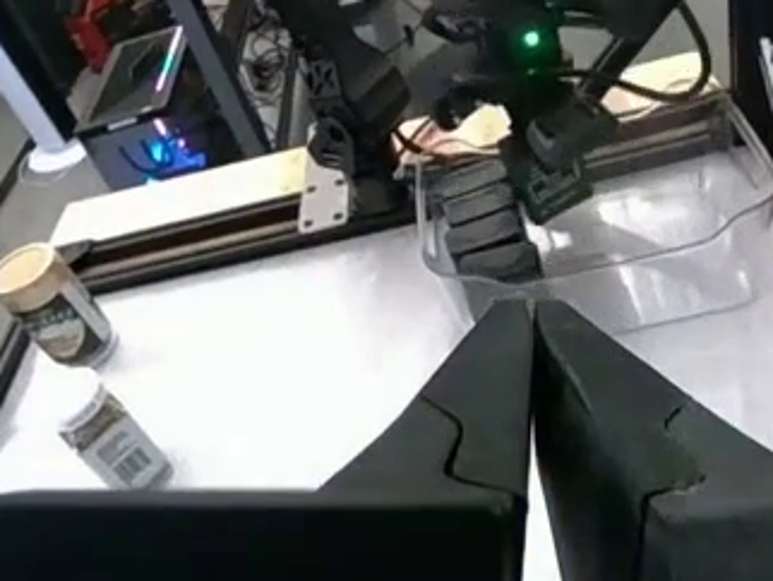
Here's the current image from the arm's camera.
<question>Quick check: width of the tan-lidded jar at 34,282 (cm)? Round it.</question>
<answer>Roughly 6 centimetres</answer>
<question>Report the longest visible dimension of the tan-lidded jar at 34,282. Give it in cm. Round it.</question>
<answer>Roughly 12 centimetres</answer>
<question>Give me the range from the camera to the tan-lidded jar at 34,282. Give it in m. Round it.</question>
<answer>Roughly 0.65 metres</answer>
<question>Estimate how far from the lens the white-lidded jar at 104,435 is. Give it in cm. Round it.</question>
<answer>Roughly 54 centimetres</answer>
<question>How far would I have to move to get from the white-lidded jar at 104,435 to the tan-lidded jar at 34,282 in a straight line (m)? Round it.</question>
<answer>Roughly 0.18 metres</answer>
